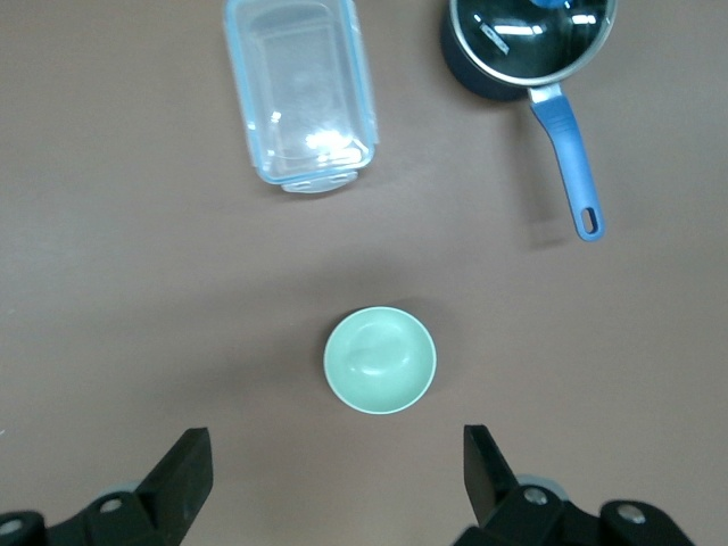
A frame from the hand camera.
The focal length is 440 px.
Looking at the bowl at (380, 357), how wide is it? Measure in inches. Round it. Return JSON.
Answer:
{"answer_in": 6}
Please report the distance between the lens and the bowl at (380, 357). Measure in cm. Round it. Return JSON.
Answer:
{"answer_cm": 59}
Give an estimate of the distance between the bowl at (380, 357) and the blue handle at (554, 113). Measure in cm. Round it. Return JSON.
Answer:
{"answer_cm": 36}
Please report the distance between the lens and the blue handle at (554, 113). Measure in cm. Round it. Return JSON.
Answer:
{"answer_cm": 47}
